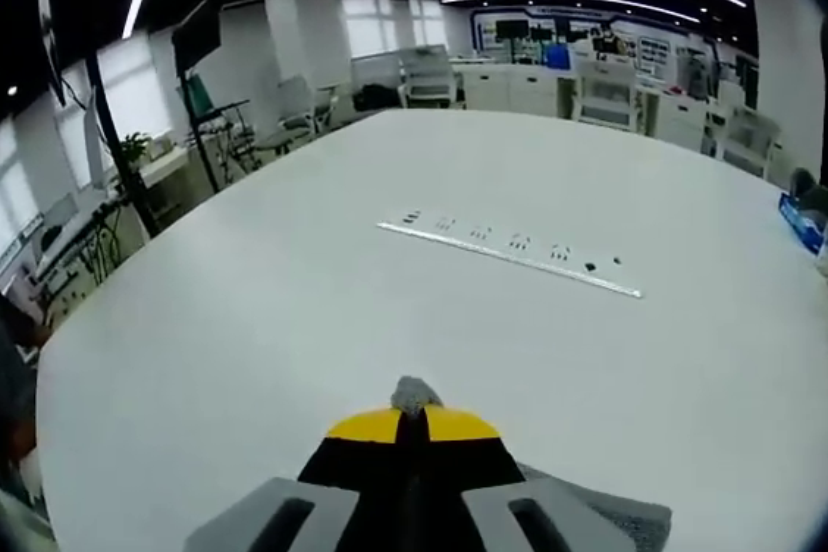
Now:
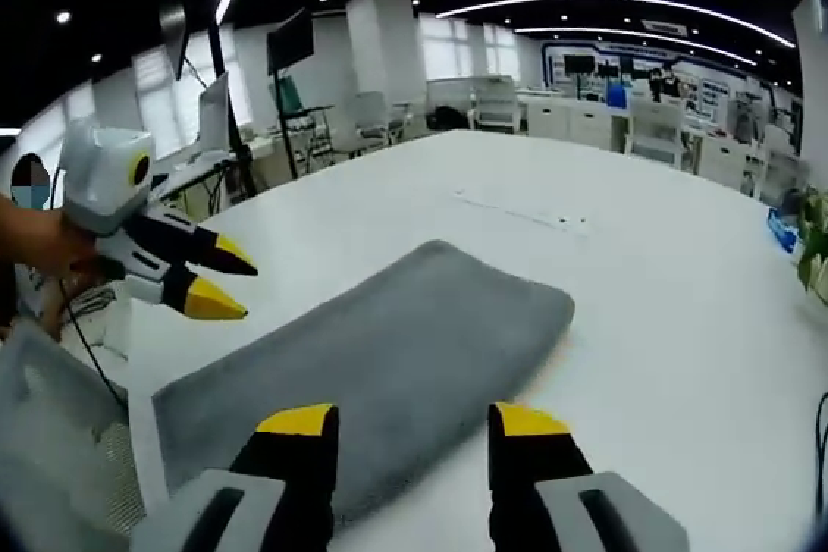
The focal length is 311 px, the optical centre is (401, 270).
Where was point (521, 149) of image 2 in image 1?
[478, 129]
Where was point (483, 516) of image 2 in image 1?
out of view
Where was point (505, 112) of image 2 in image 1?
[439, 84]
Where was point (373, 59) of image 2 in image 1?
[293, 44]
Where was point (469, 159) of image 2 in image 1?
[413, 152]
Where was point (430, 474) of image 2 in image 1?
out of view
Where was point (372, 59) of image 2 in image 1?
[292, 44]
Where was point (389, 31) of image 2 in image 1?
[310, 13]
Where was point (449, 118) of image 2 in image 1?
[378, 96]
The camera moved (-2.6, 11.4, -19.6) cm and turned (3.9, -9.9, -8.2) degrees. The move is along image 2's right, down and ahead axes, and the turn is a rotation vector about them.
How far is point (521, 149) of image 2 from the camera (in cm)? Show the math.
Match in image 1: (478, 129)
Lens distortion: too large to triangulate
Depth by eye: about 81.6 cm
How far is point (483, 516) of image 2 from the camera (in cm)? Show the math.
Match in image 1: out of view, so can't triangulate
Depth by eye: about 13.7 cm
